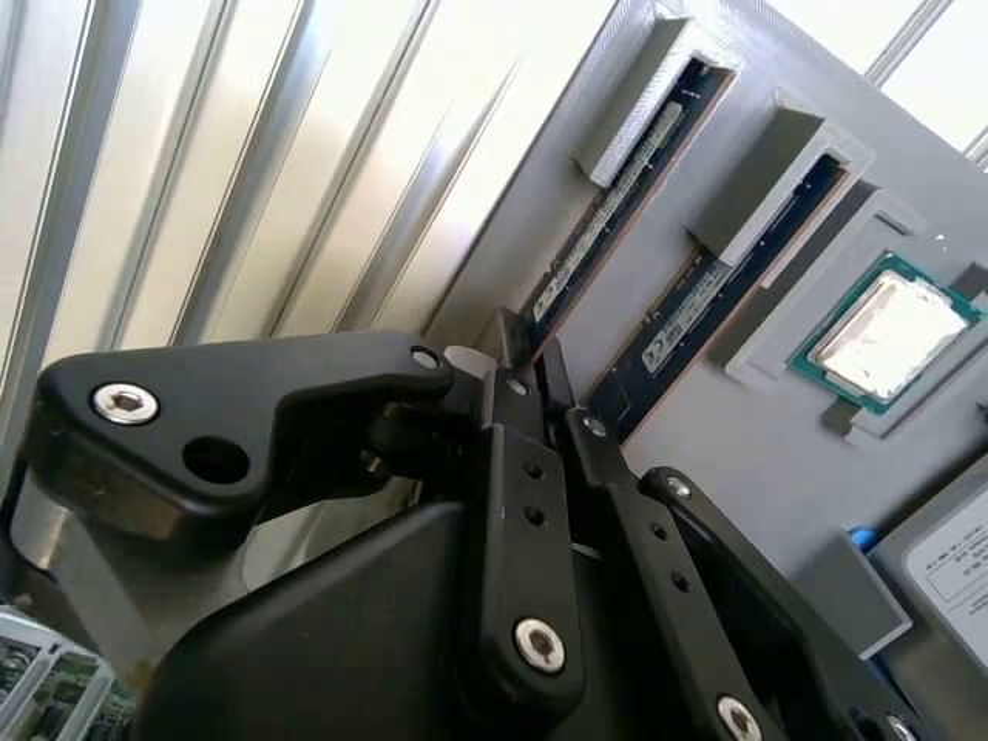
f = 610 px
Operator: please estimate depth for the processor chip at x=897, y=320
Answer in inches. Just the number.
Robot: 6.3
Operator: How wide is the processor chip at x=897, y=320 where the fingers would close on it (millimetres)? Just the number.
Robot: 36
